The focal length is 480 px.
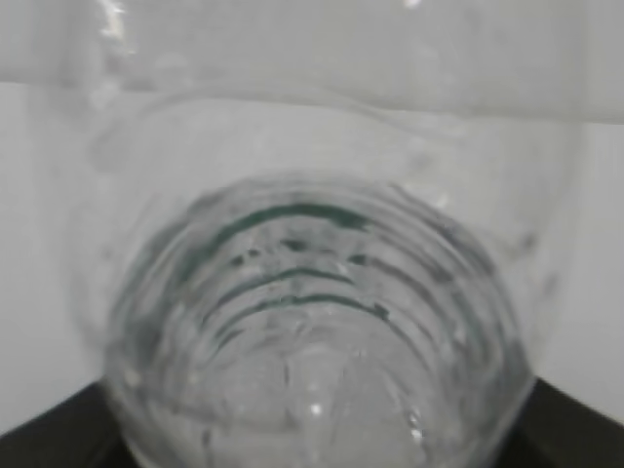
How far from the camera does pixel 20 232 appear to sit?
0.264 m

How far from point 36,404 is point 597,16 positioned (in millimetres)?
432

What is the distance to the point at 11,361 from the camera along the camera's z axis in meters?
0.200

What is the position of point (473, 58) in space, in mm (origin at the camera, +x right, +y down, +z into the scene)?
(121, -121, 368)

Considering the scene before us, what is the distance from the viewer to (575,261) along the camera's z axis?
24.7 centimetres

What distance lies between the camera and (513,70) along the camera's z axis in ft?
1.206

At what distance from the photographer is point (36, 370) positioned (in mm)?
196

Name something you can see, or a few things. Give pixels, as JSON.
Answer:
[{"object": "bottle", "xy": [312, 323]}]

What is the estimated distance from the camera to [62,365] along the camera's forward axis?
0.649 ft

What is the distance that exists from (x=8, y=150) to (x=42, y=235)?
0.344ft

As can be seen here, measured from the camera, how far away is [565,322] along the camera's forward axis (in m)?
0.216

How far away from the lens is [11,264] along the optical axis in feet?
0.801

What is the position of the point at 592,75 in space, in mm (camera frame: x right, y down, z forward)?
(220, -111, 382)

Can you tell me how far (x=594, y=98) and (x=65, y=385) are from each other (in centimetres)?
41.6
